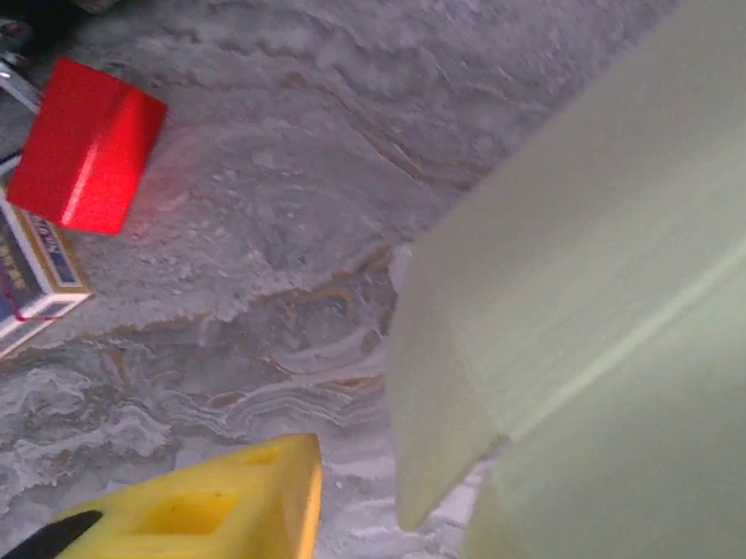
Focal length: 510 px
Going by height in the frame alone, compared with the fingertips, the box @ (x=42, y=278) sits higher.
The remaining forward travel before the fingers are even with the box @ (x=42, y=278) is 0.110 m.
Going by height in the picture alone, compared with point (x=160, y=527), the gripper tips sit higher.
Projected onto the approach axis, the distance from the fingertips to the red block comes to 0.115 m.
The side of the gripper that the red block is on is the left.
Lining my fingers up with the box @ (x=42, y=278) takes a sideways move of 0.155 m to the left.
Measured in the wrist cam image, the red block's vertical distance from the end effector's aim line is 0.022 m up.
